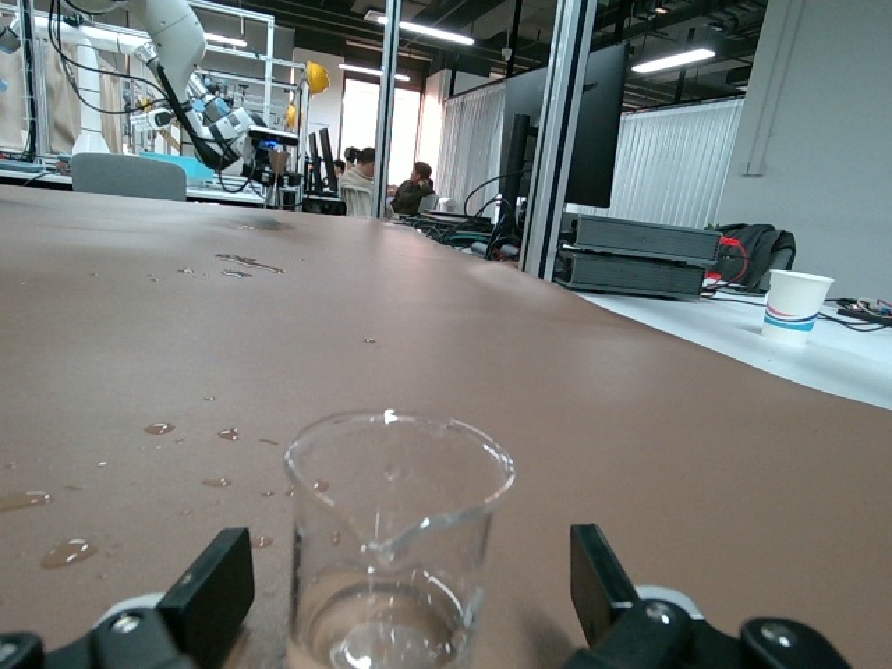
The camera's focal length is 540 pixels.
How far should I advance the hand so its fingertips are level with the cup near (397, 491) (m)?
0.042 metres
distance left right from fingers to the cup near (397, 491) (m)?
0.008 metres left
